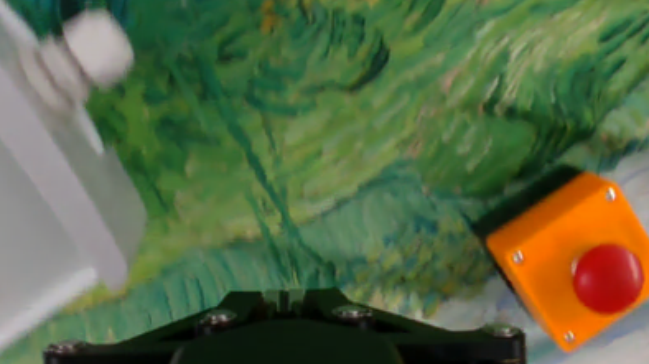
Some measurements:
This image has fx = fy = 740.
the red button depth (from camera)	16 inches
